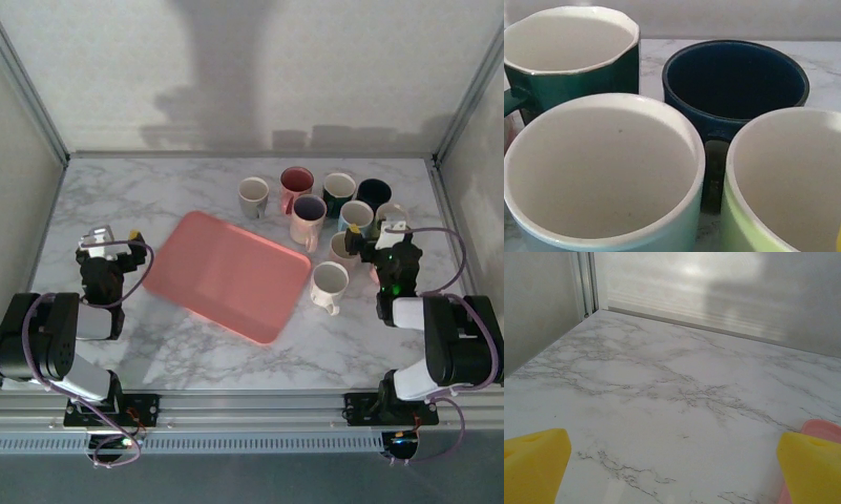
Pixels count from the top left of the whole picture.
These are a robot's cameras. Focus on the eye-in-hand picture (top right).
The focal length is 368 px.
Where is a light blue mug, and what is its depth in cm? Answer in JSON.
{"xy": [600, 181], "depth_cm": 20.6}
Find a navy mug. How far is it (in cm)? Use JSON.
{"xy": [735, 83], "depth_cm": 27.3}
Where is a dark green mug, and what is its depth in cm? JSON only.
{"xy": [567, 49], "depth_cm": 24.2}
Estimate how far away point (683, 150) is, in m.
0.17
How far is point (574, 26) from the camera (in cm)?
24.3
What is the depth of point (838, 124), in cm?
16.4
